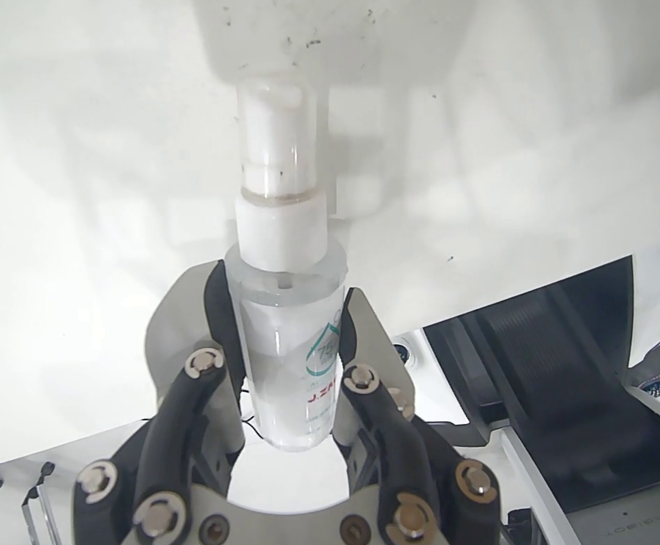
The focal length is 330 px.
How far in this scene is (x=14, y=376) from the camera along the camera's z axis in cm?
15.6

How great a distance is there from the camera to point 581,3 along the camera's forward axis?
0.311ft

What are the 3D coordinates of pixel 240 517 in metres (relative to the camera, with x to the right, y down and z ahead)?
(-0.016, 0.046, 0.056)

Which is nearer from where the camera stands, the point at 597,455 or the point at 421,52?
the point at 421,52

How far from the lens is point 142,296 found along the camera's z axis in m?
0.136

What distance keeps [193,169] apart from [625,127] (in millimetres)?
144

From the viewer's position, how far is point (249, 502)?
1.537 meters

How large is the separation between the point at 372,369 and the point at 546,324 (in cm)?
60.5

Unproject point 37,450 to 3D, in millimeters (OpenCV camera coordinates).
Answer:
(-212, 129, 201)

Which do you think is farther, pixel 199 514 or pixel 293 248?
pixel 293 248

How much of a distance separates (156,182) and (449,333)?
2.030 feet

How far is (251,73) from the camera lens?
9.6cm

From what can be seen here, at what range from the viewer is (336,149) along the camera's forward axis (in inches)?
4.37

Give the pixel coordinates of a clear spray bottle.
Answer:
(288, 289)

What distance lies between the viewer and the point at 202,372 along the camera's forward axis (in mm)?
85

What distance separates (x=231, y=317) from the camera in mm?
113
